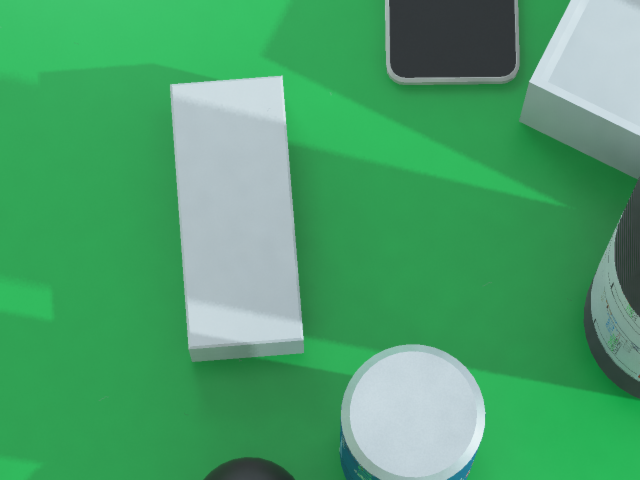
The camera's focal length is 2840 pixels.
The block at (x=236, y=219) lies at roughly one hundred forty centimetres from the camera.
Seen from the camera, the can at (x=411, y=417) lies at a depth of one hundred twenty-nine centimetres.
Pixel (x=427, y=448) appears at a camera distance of one hundred twenty-nine centimetres.
